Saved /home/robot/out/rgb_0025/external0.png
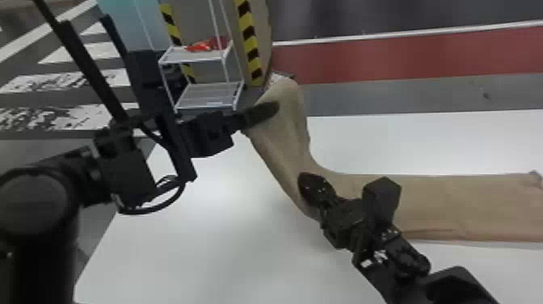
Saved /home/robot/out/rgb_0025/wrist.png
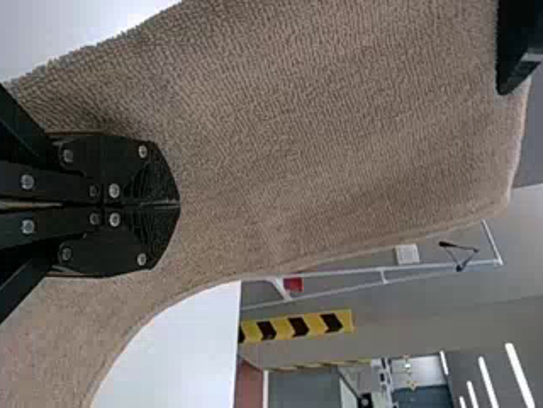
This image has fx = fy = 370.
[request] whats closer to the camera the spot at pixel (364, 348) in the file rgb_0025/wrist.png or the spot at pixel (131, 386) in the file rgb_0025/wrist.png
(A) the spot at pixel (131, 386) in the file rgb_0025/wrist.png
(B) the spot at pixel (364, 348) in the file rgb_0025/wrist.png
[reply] A
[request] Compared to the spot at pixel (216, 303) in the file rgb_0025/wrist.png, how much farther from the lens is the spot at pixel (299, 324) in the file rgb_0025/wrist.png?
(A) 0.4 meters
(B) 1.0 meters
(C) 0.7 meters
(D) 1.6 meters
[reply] D
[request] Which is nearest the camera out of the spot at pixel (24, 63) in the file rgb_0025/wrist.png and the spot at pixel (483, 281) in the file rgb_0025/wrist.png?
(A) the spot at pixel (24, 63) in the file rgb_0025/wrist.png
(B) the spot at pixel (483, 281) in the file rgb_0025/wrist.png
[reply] A
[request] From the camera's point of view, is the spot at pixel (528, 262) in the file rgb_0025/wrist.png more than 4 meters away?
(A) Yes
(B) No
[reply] B
